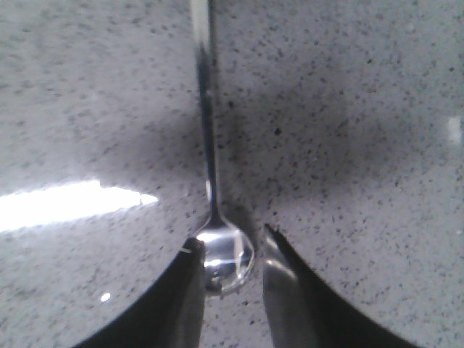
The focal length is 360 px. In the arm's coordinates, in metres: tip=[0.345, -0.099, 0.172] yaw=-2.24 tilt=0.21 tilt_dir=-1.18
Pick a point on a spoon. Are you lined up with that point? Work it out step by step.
Spoon: at (225, 279)
Going straight down, the gripper lands at: (224, 207)
Gap right in the image ~ 0.000 m
Gap up in the image ~ -0.038 m
Image right, in the arm's axes = (cos(yaw), sin(yaw)) = (cos(-2.24), sin(-2.24)) = (-0.620, -0.784)
Image up, in the arm's axes = (-sin(yaw), cos(yaw)) = (0.784, -0.620)
Move = gap right * image right + gap up * image up = 0.000 * (-0.620, -0.784) + (-0.038) * (0.784, -0.620) = (-0.030, 0.024) m
New position = tip + move = (0.345, -0.099) + (-0.030, 0.024) = (0.315, -0.075) m
Distance to move = sqrt((-0.030)**2 + 0.024**2) = 0.038 m
Lined up (within 0.02 m)? 0.038 >= 0.02, so no
